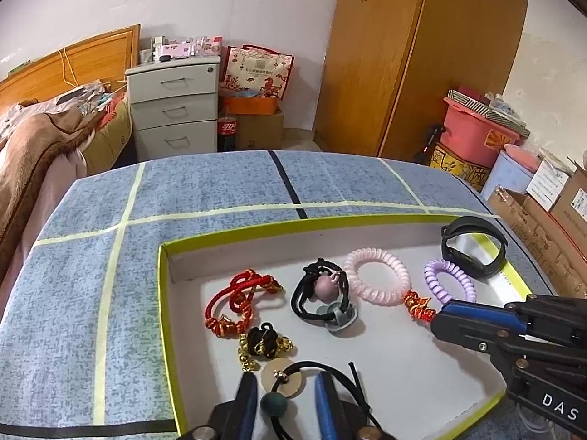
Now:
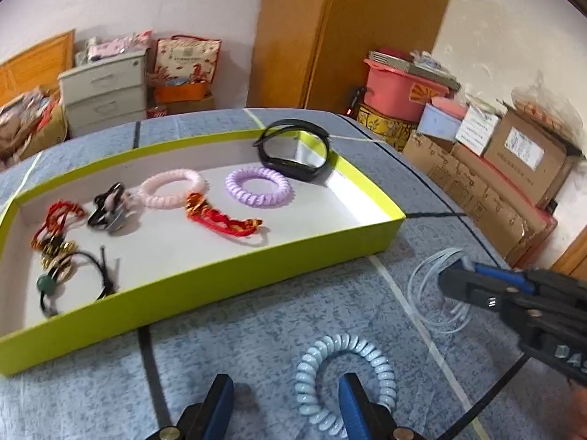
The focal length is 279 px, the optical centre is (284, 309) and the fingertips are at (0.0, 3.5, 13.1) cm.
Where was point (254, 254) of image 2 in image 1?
[500, 393]
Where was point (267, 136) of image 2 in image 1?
[453, 232]
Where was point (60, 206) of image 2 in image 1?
[250, 279]
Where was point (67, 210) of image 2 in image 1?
[256, 284]
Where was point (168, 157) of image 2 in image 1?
[362, 232]
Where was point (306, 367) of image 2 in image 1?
out of view
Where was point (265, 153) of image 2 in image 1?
[445, 242]
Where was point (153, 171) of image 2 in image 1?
[348, 245]
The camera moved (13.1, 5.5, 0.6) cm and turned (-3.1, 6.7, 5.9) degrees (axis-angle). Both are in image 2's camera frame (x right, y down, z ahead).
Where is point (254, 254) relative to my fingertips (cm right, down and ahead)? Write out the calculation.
Same point in image 1: (500, 393)
Lens distortion: too large to triangulate
Depth ≈ 12.8 cm
Right of the camera = (x - centre x) · depth / focal length = (254 - 284) · 12.8 / 279 = -1.4 cm
Down from the camera = (y - centre y) · depth / focal length = (254 - 309) · 12.8 / 279 = -2.5 cm
From the fingertips = (right, down, depth) - fingertips = (-1.4, -2.5, 12.8) - (0.0, 3.5, 13.1) = (-1.4, -6.0, -0.3) cm
Between the fingers? no
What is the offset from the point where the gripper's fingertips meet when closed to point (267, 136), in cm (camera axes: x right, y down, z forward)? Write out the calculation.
Same point in image 1: (453, 232)
Lens distortion: too large to triangulate
Depth ≈ 20.4 cm
Right of the camera ≈ -1.5 cm
Down from the camera ≈ -14.6 cm
From the fingertips = (right, down, depth) - fingertips = (-1.5, -14.6, 20.4) - (0.0, 3.5, 13.1) = (-1.5, -18.1, 7.3) cm
Between the fingers? no
